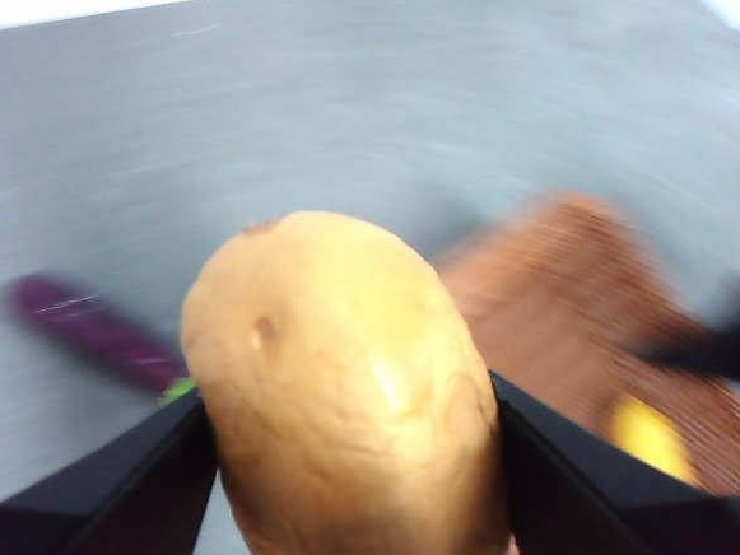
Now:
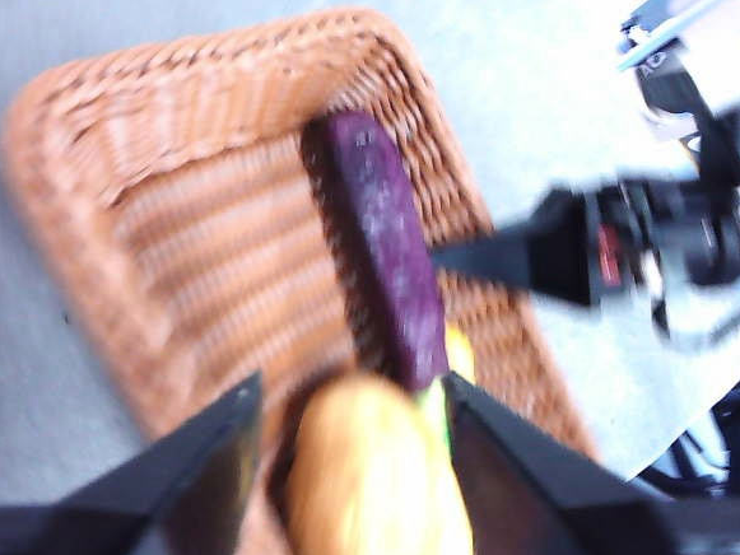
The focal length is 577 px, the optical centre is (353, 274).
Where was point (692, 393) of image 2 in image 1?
out of view
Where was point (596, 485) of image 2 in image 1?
on the gripper
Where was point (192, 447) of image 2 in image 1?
on the gripper
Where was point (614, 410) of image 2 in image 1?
out of view
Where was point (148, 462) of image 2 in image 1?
on the gripper
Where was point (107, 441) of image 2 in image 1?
out of view
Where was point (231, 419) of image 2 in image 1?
on the gripper
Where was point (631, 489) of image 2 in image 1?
on the gripper
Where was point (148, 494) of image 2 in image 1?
on the gripper
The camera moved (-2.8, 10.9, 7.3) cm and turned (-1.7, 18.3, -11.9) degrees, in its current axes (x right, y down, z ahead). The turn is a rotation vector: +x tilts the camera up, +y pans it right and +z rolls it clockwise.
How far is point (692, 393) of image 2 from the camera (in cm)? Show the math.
Match in image 1: out of view, so can't triangulate
Depth by eye ≈ 59.3 cm
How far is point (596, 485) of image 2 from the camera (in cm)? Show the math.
Match in image 1: it moves with the camera, so can't triangulate
Depth by eye ≈ 7.3 cm
